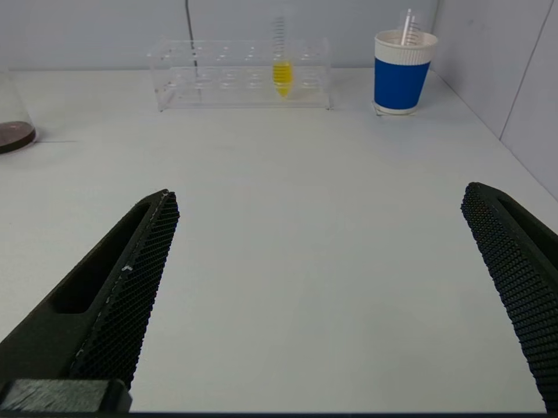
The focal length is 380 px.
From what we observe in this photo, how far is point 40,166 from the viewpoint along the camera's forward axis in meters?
0.417

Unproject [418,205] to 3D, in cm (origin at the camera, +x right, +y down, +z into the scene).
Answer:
(13.0, -0.3, 34.8)

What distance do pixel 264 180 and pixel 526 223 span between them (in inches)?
11.80

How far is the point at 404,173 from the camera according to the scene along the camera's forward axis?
389mm

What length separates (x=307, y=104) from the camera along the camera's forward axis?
527 mm

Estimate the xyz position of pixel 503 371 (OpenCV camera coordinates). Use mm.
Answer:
(134, 97, 219)

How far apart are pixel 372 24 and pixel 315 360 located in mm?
574

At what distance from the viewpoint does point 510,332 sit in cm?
24.0

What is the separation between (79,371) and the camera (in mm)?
67

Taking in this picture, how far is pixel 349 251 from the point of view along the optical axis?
0.303 meters

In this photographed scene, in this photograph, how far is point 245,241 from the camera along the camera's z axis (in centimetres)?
31.5

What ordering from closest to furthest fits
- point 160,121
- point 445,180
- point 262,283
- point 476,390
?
point 476,390 → point 262,283 → point 445,180 → point 160,121

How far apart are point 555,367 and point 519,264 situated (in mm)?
24

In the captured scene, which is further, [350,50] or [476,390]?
[350,50]

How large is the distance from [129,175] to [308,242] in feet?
0.689

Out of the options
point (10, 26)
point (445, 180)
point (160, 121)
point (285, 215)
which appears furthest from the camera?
point (10, 26)

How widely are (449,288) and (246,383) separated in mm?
158

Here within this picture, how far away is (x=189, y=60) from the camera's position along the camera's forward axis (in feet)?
2.107

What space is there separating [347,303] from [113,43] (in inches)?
24.11

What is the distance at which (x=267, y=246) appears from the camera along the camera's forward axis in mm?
309

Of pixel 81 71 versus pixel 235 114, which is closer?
pixel 235 114

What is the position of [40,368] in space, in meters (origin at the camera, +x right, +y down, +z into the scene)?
(-0.041, 0.027, 0.066)

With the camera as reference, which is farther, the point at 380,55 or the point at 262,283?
the point at 380,55
